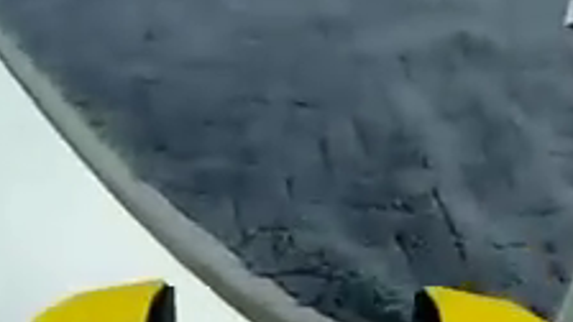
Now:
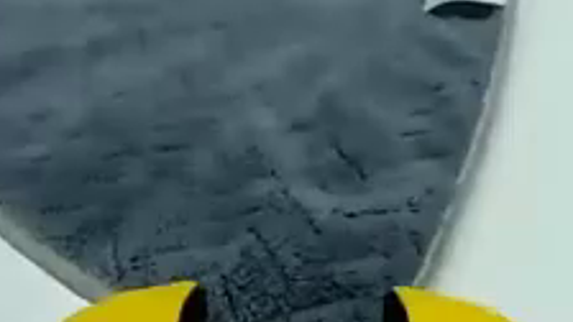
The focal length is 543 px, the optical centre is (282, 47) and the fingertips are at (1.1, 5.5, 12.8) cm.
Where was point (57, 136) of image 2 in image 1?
[168, 60]
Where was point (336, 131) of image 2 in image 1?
[481, 131]
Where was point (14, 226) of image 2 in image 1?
[110, 153]
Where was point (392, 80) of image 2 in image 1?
[534, 90]
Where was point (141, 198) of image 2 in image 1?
[269, 157]
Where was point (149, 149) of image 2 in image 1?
[277, 101]
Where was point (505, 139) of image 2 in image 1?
out of view
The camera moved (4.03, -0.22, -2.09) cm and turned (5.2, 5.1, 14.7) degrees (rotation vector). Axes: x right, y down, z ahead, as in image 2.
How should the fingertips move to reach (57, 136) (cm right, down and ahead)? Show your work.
In image 1: (168, 60)
Lens distortion: too large to triangulate
Depth by eye ≈ 23.0 cm
Right of the camera ≈ -10.3 cm
Down from the camera ≈ 4.1 cm
From the fingertips = (right, down, depth) − fingertips = (-10.3, 4.1, 23.0) − (1.1, 5.5, 12.8) = (-11.4, -1.4, 10.2) cm
Would closing now pinch that exact spot? no
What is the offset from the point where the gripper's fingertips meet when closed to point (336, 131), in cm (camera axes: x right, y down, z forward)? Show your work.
In image 1: (481, 131)
Lens distortion: large, but it has little effect on this depth
With the camera's turn undone = (481, 131) rotated by (-5.2, -5.1, -14.7) degrees = (451, 132)
Parallax in x = 451 − 336 = 115 px
Pixels from centre = 451 − 282 = 169 px
Depth = (focal length × move right − pixels from centre × move ahead) / parallax = (543 × 4.03 − 169 × (-2.09)) / 115 = (2188.29 − (-353.21)) / 115 = 2541.5 / 115 = 22.1 cm
Right of the camera = (x − centre x) × depth / focal length = (336 − 282) × 22.1 / 543 = 2.2 cm
Down from the camera = (y − centre y) × depth / focal length = (131 − 47) × 22.1 / 543 = 3.4 cm
From the fingertips = (right, down, depth) − fingertips = (2.2, 3.4, 22.1) − (1.1, 5.5, 12.8) = (1.1, -2.1, 9.3) cm
Would closing now pinch that exact spot? no
